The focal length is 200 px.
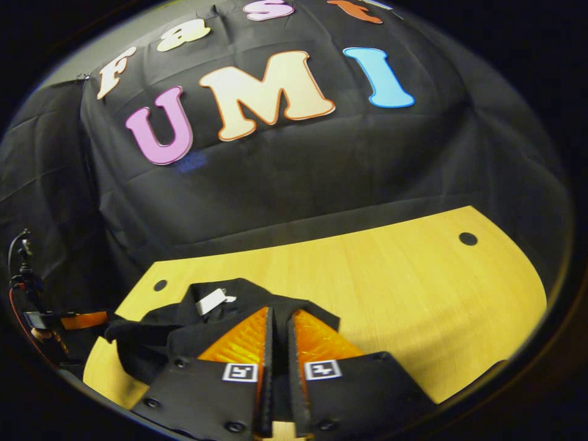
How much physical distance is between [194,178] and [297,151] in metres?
0.355

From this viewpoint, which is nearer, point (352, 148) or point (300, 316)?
point (300, 316)

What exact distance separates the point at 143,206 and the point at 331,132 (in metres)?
0.770

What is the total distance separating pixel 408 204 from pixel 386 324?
1.695ft

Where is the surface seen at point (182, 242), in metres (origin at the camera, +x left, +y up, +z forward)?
(0.465, -0.098, 0.754)

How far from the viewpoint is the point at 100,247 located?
60.7cm

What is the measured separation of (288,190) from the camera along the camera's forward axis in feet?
2.074

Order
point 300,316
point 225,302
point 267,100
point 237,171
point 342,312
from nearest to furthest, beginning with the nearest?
1. point 300,316
2. point 342,312
3. point 225,302
4. point 267,100
5. point 237,171

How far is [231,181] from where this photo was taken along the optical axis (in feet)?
2.043

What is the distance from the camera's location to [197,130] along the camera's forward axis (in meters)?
0.535

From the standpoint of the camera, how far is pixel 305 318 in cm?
11.7

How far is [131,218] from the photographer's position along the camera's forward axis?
696mm

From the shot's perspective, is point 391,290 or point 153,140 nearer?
point 391,290

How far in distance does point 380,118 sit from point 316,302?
1.904ft

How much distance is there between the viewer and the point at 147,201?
65.8 cm

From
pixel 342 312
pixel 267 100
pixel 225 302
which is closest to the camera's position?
pixel 342 312

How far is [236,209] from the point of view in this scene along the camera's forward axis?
2.205 feet

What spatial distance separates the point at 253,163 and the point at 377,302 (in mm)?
531

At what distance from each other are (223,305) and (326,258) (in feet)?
0.863

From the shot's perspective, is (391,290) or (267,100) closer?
(391,290)

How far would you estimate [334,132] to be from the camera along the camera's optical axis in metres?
0.531

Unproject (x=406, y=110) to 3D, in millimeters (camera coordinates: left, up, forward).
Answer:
(-356, 393, 466)

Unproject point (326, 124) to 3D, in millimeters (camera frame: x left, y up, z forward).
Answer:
(-99, 316, 519)
